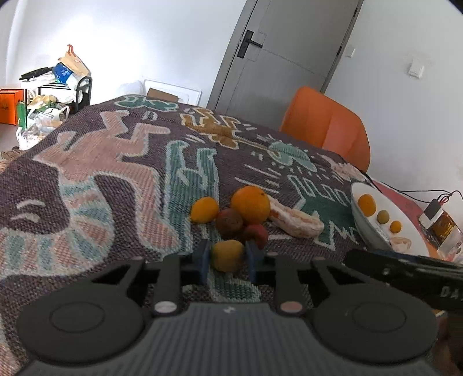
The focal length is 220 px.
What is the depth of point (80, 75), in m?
1.14
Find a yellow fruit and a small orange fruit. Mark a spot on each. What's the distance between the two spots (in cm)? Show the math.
Yellow fruit: at (205, 210), depth ≈ 18.8 cm
Small orange fruit: at (367, 204), depth ≈ 30.6 cm
Gap across the image ≈ 25.3 cm
Depth gap = 30.6 - 18.8 = 11.8 cm
Straight-line distance = √(gap across the image² + depth gap²) = √(25.3² + 11.8²) = 27.9 cm
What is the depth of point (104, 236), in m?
0.14
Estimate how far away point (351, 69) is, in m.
1.25
